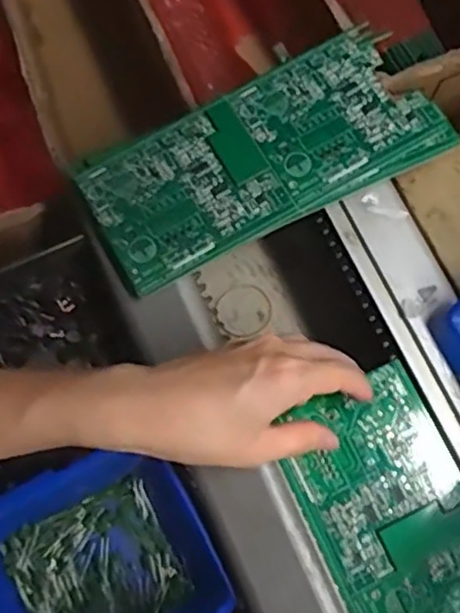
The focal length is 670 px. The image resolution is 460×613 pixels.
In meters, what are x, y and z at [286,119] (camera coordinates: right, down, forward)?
(0.036, -0.120, 0.425)

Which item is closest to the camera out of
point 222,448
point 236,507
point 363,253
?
point 222,448

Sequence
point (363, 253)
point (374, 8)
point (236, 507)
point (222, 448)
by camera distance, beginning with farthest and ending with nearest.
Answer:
point (374, 8), point (363, 253), point (236, 507), point (222, 448)

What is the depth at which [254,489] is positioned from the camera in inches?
15.12

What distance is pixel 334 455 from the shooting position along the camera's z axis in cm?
40.0

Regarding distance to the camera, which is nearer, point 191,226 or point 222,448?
point 222,448

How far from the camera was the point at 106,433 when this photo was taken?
333mm

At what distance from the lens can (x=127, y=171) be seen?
42.4 centimetres

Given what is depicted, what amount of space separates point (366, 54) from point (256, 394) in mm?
246

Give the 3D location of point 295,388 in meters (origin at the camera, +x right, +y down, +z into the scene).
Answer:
(0.033, 0.041, 0.333)

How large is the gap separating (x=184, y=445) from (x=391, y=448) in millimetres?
138

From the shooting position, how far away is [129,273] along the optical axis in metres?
0.41

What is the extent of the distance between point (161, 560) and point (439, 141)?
1.049ft

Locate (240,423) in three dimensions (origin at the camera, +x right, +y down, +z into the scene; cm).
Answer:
(0.6, 5.8, 33.1)

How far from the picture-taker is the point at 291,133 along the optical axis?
0.42m

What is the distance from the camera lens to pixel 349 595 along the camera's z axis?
378 millimetres

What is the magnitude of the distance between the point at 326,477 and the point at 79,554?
0.17 m

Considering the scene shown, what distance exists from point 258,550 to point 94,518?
0.12 m

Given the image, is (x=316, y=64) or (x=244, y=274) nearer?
(x=316, y=64)

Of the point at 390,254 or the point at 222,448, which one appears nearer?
the point at 222,448

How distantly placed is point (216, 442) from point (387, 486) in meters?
0.12

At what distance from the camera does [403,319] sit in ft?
1.34

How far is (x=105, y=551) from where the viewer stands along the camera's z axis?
1.418 feet
